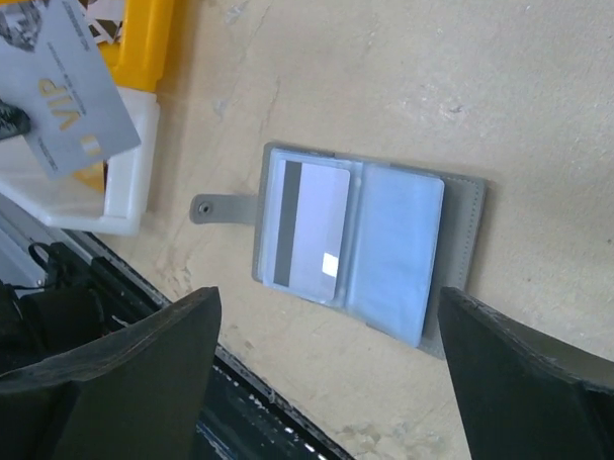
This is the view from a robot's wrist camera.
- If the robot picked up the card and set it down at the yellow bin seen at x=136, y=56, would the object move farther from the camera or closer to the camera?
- Farther.
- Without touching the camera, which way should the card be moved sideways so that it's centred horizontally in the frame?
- Right.
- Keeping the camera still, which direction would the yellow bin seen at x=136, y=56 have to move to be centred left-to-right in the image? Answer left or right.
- Right.
